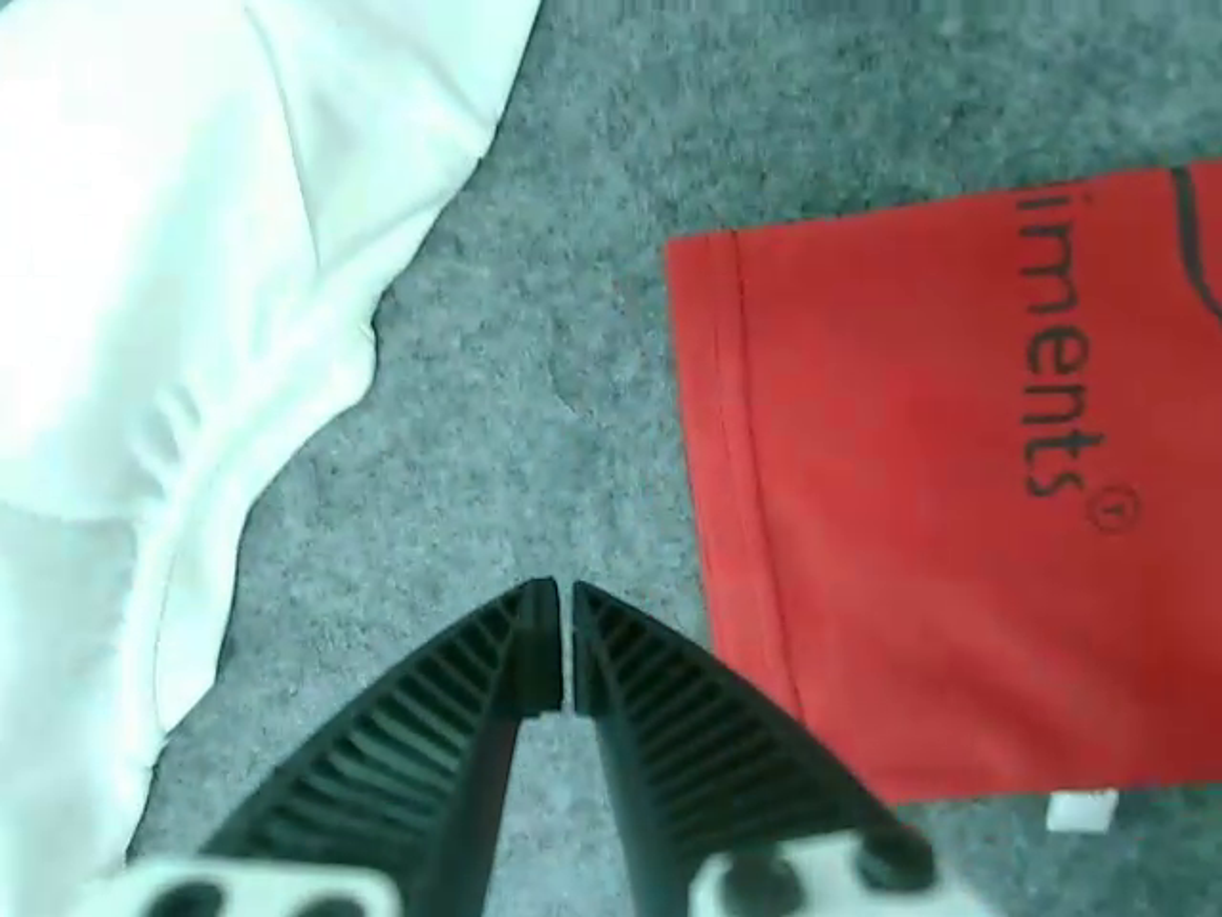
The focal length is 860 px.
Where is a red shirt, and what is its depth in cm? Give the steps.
Location: (917, 480)
Opposite edges: (942, 200), (987, 793)
Size in pixels = sqrt((987 - 942)**2 + (793 - 200)**2) = 595 px
True size ~ 15.1 cm
Distance = focal length * true size / size in pixels = 860 * 15.1 / 595 = 21.8 cm
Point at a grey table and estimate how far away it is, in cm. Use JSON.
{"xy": [556, 344], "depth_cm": 21.9}
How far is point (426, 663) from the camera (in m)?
0.111
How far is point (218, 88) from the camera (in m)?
0.172
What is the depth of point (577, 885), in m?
0.243
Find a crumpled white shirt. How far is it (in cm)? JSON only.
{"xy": [174, 287], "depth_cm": 18.8}
